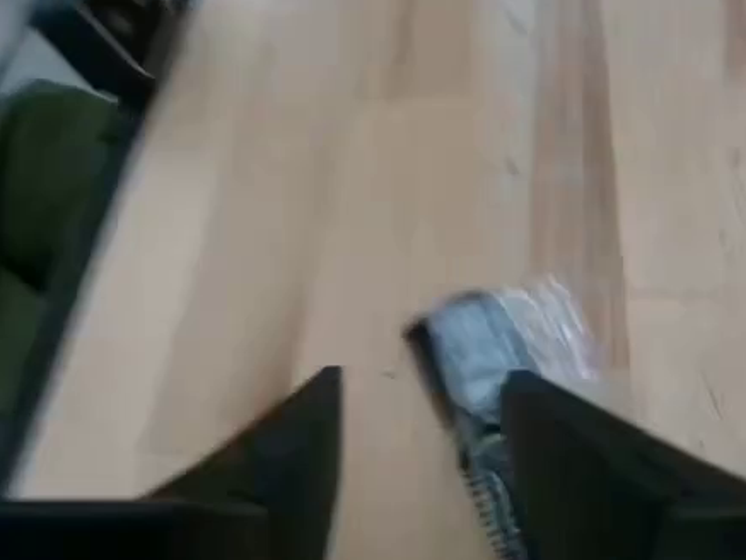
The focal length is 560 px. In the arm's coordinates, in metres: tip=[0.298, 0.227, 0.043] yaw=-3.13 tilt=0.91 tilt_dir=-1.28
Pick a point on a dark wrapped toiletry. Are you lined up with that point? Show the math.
Dark wrapped toiletry: at (480, 379)
Spot straight below the gripper: (454, 432)
Offset right in the image ≈ 0.008 m
Offset up in the image ≈ 0.012 m
Image right, in the arm's axes = (cos(yaw), sin(yaw)) = (cos(-3.13), sin(-3.13)) = (-1.000, -0.012)
Image up, in the arm's axes = (-sin(yaw), cos(yaw)) = (0.012, -1.000)
Move = offset right × image right + offset up × image up = 0.008 × (-1.000, -0.012) + 0.012 × (0.012, -1.000) = (-0.008, -0.012) m
Target = tip + move = (0.298, 0.227) + (-0.008, -0.012) = (0.290, 0.215) m
Length of the move = √((-0.008)² + (-0.012)²) = 0.014 m
Lined up (within 0.02 m)? 0.014 < 0.02, so yes
